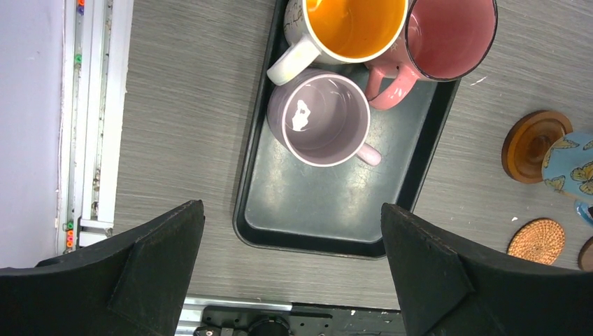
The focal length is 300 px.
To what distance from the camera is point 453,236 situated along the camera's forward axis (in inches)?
3.86

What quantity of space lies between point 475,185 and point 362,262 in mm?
207

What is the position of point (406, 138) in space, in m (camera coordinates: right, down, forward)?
(0.150, -0.043, 0.410)

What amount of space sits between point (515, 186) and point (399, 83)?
1.100 feet

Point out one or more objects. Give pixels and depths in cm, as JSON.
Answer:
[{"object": "white patterned cup", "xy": [351, 29], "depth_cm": 34.4}, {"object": "patterned pink cup", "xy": [447, 36], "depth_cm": 31.2}, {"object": "tray", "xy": [336, 211], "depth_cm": 42.6}, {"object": "lilac cup", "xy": [317, 119], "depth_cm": 38.1}]

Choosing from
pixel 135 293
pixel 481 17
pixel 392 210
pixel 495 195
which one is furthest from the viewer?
pixel 495 195

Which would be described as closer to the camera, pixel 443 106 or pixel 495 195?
pixel 443 106

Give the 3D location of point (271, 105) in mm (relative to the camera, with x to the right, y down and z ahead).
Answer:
(-27, -71, 336)

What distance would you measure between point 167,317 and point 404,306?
0.09m

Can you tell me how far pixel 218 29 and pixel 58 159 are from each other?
269 millimetres

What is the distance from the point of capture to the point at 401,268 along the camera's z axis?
0.394 feet

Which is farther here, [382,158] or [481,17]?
[382,158]

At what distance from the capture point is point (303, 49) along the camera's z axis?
0.816 feet

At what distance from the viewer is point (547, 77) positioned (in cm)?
42.0

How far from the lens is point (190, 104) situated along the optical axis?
35.1 cm

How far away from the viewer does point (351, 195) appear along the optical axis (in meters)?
0.42

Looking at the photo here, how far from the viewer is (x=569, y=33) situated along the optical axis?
0.41 metres

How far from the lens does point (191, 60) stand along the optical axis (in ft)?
1.11
